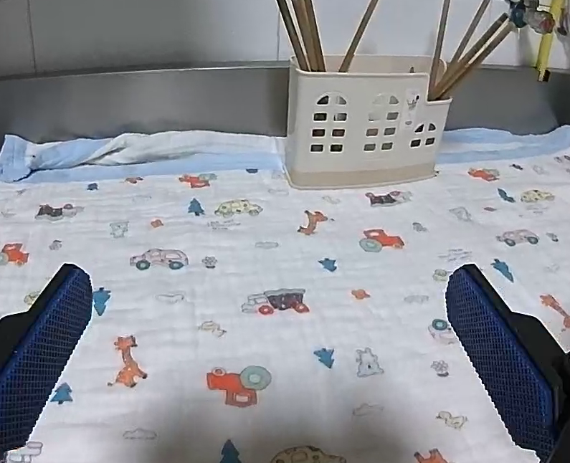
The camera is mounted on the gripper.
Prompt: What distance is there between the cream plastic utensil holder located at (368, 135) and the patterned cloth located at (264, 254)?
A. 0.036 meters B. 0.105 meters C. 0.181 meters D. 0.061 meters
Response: C

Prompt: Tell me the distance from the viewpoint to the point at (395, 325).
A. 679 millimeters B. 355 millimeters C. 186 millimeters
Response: B

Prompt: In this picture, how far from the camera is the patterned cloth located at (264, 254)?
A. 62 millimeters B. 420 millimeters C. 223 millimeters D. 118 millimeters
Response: B

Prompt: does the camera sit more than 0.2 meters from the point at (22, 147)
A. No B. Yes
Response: B

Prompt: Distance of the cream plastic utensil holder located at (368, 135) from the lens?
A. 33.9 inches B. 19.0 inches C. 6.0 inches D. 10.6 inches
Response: B

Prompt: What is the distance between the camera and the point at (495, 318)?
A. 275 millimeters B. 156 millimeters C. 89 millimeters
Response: C

